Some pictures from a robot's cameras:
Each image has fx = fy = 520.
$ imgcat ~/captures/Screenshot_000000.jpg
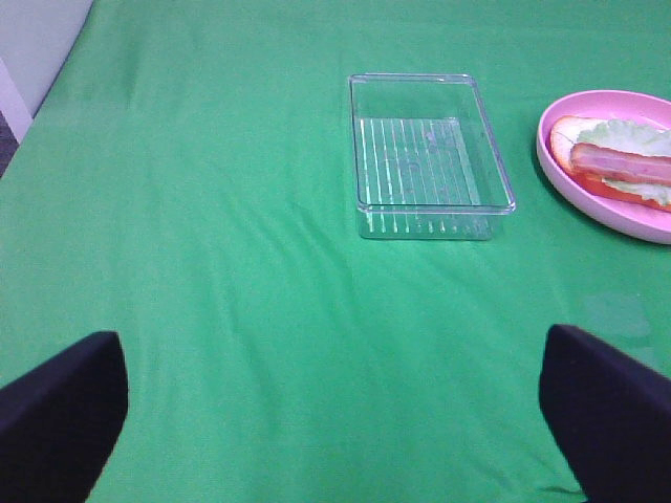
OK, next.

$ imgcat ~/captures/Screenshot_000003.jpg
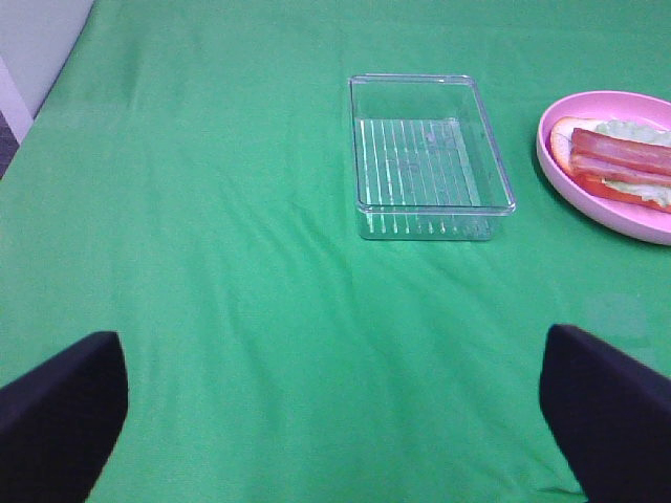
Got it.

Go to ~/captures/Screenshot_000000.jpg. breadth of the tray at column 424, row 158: 14.4 centimetres
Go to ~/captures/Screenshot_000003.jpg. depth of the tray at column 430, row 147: 55.3 centimetres
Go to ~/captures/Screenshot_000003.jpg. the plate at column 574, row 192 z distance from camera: 48.2 centimetres
